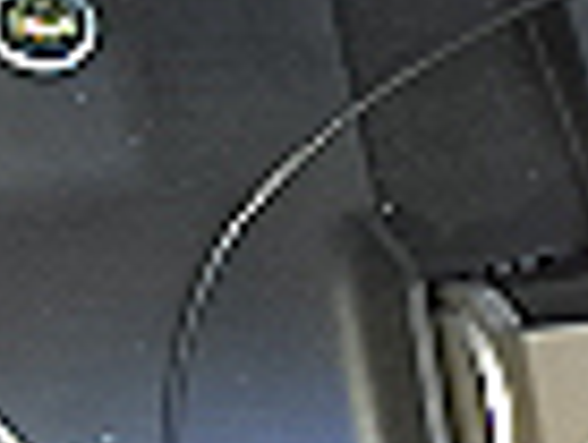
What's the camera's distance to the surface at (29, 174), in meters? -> about 0.431 meters
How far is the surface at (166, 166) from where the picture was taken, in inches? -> about 17.7 inches
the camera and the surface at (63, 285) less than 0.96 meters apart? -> yes
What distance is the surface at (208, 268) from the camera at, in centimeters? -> about 42.7 centimeters
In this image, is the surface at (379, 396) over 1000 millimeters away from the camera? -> no
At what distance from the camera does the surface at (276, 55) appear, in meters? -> about 0.487 meters
